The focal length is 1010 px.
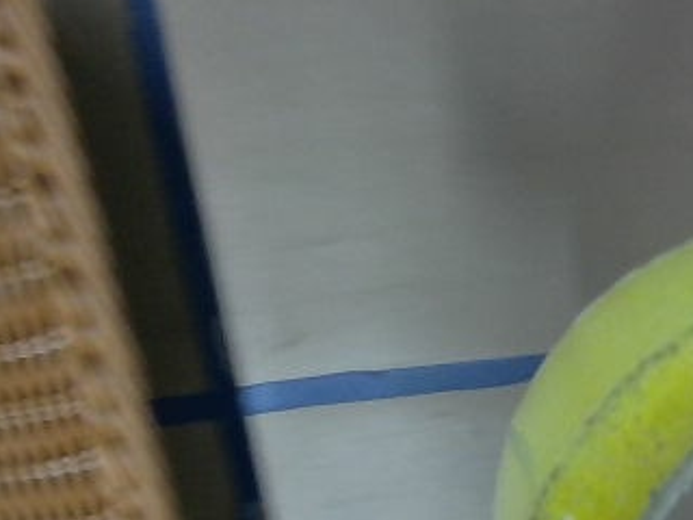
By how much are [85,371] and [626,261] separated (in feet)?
0.543

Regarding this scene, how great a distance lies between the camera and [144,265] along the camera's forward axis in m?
0.336

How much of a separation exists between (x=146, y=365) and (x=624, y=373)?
0.771ft

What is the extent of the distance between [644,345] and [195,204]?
0.709 ft

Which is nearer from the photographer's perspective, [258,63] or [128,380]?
[128,380]

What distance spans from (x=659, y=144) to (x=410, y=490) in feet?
0.463

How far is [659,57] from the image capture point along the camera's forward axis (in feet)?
1.004

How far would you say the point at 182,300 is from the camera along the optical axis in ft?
1.107

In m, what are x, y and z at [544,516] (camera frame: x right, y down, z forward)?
(0.027, 0.035, 0.133)

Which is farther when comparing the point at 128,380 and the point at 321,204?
the point at 321,204

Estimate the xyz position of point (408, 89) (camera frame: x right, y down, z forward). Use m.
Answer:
(0.019, -0.052, 0.317)

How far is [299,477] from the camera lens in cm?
34.4

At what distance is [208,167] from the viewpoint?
1.077ft

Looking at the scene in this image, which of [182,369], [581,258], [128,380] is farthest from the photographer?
[182,369]

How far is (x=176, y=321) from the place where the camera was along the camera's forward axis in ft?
1.111

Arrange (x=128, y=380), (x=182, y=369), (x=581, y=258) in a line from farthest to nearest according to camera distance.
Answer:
(x=182, y=369), (x=581, y=258), (x=128, y=380)

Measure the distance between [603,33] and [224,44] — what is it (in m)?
0.114

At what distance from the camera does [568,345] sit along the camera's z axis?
172mm

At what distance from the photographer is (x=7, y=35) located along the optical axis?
0.262 metres

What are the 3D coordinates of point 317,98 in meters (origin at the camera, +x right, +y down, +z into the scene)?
(-0.008, -0.049, 0.321)

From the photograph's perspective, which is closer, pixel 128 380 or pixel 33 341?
pixel 128 380

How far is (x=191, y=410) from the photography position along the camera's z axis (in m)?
0.344

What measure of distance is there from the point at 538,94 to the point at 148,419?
16.5 cm
